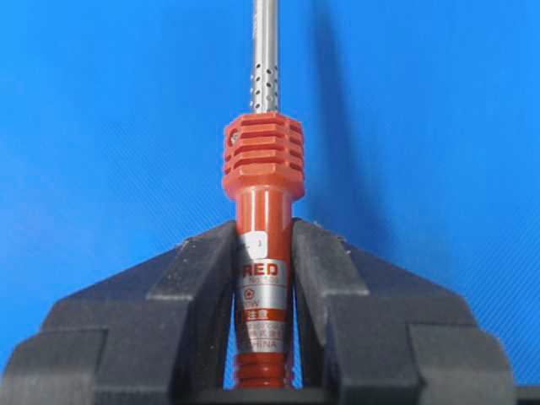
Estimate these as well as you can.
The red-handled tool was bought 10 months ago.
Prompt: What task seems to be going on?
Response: Gripping a handheld tool

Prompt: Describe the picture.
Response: Black gripper fingers hold the red handle of a tool with a perforated metal shaft, which looks like a soldering iron, over a plain blue surface.

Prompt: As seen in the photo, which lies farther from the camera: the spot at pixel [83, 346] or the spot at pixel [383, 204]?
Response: spot at pixel [383, 204]

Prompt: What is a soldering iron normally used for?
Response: Melting solder to join metal parts

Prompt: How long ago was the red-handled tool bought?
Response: 10 months ago

